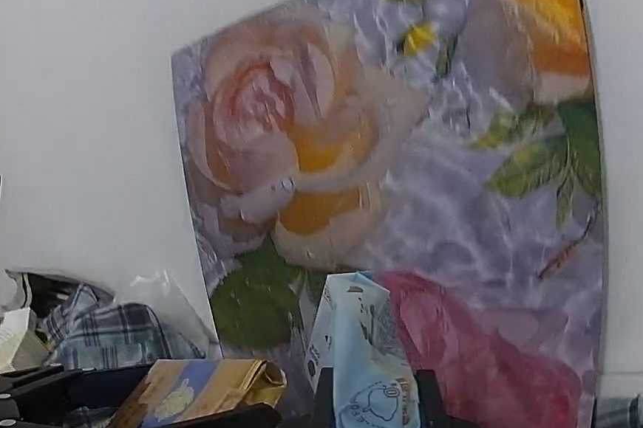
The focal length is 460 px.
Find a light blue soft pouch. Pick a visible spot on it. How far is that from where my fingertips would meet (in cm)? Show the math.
Where the fingertips would meet: at (376, 390), depth ≈ 12.9 cm
Light blue soft pouch: at (374, 390), depth ≈ 10.6 cm
Forward = object depth - fingertip depth = 10.6 - 12.9 = -2.3 cm
Right of the fingertips ≈ -0.1 cm
Down from the fingertips ≈ -0.6 cm
Straight-line distance = √(forward² + right² + down²) = √((-2.3)² + (-0.1)² + (-0.6)²) = 2.4 cm
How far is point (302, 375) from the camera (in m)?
0.32
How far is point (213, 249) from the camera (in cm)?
33.4
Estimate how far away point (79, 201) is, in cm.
45.8
